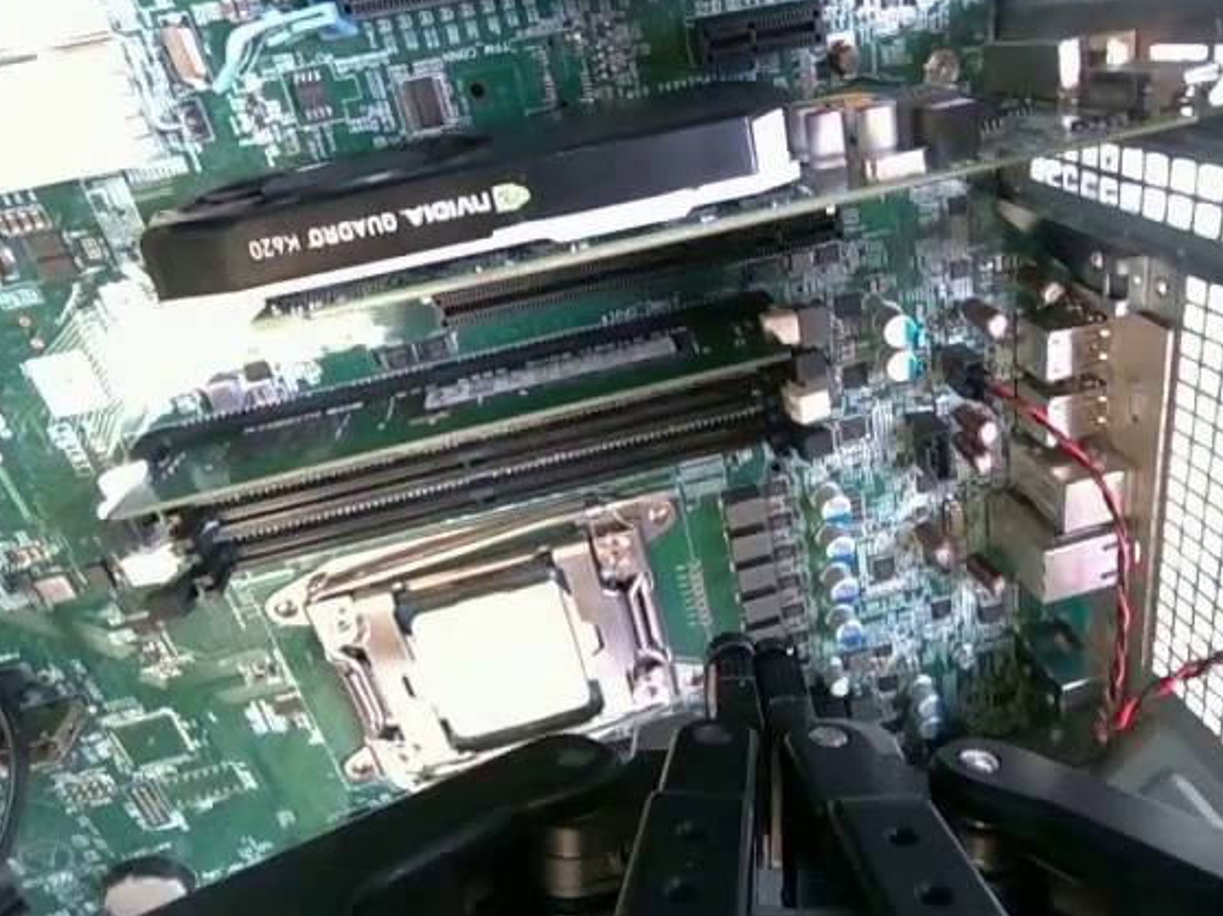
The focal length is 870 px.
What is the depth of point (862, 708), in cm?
25.6
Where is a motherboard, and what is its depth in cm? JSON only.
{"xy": [463, 353], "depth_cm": 19.3}
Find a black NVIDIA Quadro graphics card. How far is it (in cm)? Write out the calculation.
Location: (595, 172)
Opposite edges: (146, 264), (784, 133)
Apparent size = sqrt((784 - 146)^2 + (264 - 133)^2) = 651 px
True size ≈ 8.7 cm
Depth = focal length * true size / apparent size = 870 * 8.7 / 651 = 11.6 cm
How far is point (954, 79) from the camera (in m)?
0.187
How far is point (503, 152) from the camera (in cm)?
11.9
